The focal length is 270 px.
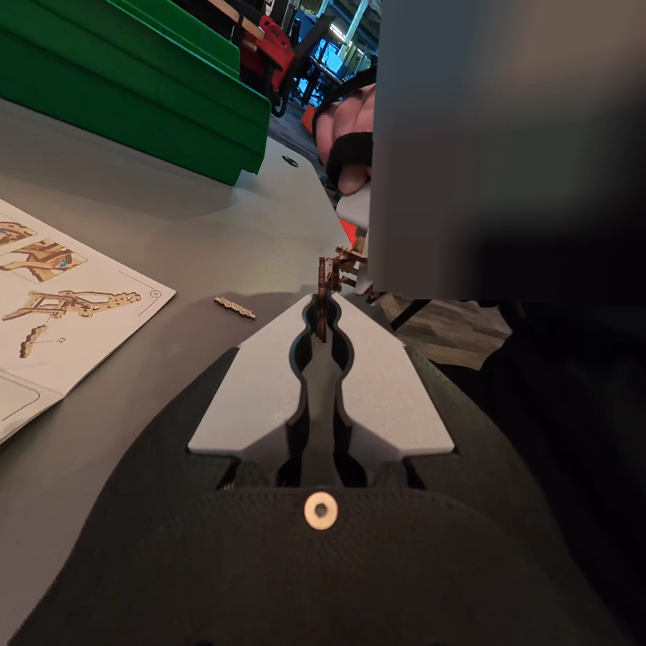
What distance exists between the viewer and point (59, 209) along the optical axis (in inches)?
7.31

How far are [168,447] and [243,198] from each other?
33.2 centimetres

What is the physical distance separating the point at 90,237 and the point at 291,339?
0.182m

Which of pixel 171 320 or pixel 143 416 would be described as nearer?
pixel 143 416

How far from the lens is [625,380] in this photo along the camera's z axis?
18.5 cm

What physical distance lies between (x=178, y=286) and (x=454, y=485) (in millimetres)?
203

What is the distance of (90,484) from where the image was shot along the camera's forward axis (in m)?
0.112

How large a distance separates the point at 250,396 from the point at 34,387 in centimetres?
11.6

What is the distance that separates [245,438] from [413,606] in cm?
4.3

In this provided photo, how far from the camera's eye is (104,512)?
5.2cm

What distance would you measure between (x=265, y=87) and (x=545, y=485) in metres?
2.450

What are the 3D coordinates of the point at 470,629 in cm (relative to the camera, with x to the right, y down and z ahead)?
(2.0, 4.2, 3.7)

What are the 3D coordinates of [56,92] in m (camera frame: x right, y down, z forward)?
(-0.224, -0.193, 0.227)

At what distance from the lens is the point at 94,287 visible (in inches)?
6.41

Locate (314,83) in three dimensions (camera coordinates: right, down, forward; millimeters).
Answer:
(-145, -4043, 4584)

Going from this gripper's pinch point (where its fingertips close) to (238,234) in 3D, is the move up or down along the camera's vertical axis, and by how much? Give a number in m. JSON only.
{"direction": "up", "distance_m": 0.076}

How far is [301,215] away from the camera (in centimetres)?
38.9

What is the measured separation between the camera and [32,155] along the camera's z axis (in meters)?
0.203

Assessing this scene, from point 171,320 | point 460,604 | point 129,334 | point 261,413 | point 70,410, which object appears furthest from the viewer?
point 171,320

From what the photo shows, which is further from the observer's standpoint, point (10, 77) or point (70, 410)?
point (10, 77)

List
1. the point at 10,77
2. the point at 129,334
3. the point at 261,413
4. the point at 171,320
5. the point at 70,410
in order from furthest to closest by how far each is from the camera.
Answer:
the point at 10,77
the point at 171,320
the point at 129,334
the point at 70,410
the point at 261,413

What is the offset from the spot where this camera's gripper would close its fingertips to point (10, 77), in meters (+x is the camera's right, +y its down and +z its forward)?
(-0.247, -0.178, 0.062)

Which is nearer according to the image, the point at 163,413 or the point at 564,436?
the point at 163,413

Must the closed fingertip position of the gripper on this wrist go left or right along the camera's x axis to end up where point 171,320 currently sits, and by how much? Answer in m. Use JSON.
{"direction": "left", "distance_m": 0.099}

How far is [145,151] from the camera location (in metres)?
0.280

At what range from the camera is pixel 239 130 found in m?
0.285

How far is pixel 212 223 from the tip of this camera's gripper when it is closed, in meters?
0.180
